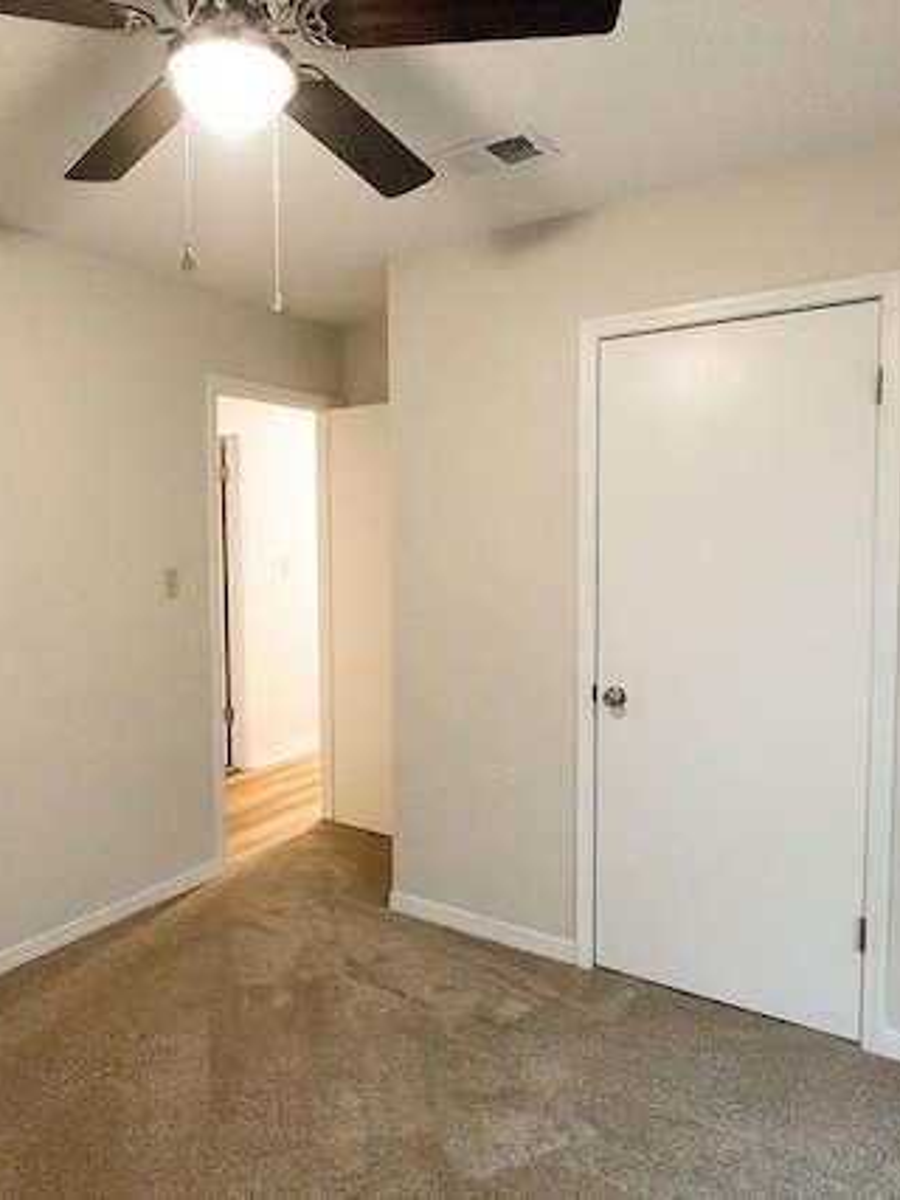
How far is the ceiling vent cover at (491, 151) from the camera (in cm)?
220.5
